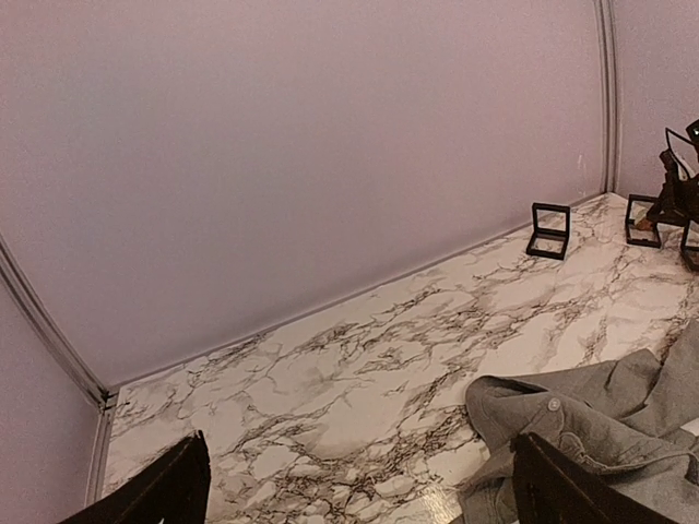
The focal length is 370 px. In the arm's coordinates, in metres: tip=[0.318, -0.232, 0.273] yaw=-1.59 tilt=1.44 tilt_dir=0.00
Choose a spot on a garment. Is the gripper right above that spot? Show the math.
Garment: at (593, 414)
Going straight down, the gripper lands: below the picture
Offset right in the picture ≈ 0.163 m
Offset up in the picture ≈ 0.094 m
Picture right, in the arm's axes = (cos(yaw), sin(yaw)) = (cos(-1.59), sin(-1.59)) = (-0.019, -1.000)
Picture up, in the arm's axes = (-sin(yaw), cos(yaw)) = (1.000, -0.019)
Move = offset right × picture right + offset up × picture up = 0.163 × (-0.019, -1.000) + 0.094 × (1.000, -0.019) = (0.091, -0.165) m
New position = tip + move = (0.318, -0.232) + (0.091, -0.165) = (0.409, -0.397) m
Length of the move = √(0.091² + (-0.165)²) = 0.188 m
Lined up (within 0.02 m)? 0.188 ≥ 0.02, so no
